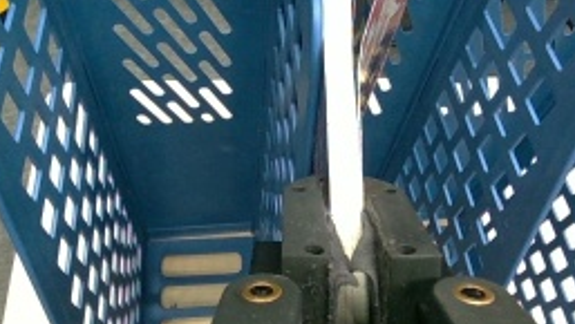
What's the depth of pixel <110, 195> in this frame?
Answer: It's about 25.4 cm away.
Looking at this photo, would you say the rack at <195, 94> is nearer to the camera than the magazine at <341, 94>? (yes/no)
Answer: No.
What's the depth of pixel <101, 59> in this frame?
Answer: Roughly 22.0 cm.
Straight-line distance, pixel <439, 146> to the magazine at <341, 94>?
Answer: My estimate is 14.8 cm.
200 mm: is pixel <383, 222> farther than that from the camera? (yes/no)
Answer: No.
